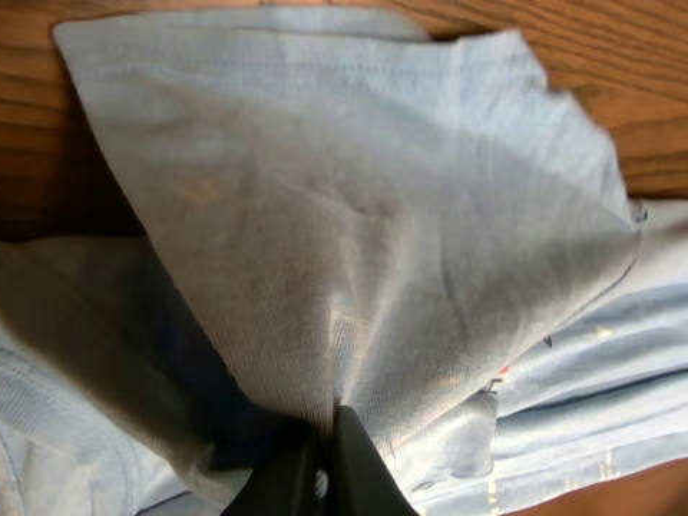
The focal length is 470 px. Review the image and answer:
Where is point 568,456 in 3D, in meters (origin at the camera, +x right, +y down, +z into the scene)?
(0.173, 0.154, 0.365)

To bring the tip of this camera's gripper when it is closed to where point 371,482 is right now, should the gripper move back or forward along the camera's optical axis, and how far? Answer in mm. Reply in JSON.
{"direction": "back", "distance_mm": 33}

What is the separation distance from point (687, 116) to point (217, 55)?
22.8 centimetres

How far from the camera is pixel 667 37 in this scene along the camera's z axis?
20.5 cm

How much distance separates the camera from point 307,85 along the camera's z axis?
0.154 m

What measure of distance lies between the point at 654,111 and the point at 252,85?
191 mm

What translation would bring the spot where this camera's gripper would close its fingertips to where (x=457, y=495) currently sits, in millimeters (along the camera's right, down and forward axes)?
(85, 134, 236)

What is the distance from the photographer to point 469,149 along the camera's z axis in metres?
0.193

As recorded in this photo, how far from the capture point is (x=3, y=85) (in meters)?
0.120

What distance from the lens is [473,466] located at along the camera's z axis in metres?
0.289

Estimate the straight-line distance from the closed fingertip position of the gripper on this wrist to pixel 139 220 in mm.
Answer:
90

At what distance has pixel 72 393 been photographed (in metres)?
0.165

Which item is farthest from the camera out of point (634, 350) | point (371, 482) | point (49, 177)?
point (634, 350)

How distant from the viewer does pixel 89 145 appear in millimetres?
136

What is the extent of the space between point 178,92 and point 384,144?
0.075 meters

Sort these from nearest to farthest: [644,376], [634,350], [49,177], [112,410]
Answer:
[49,177] < [112,410] < [634,350] < [644,376]

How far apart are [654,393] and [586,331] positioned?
0.125 meters

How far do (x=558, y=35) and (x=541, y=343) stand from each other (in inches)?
6.61

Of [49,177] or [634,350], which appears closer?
[49,177]

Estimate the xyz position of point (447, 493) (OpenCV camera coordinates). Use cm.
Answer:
(7.1, 16.2, 32.2)

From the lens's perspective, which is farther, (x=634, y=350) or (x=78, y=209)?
(x=634, y=350)

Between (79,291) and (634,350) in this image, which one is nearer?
(79,291)

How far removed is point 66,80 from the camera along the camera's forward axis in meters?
0.126

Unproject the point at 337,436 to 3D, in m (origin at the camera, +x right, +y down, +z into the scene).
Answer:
(-0.001, 0.029, 0.075)

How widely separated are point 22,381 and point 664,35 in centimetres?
28.9

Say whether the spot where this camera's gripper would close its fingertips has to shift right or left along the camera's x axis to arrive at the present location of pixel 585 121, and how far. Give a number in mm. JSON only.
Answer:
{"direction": "right", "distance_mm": 111}

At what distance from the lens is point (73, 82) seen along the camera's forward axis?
0.125 meters
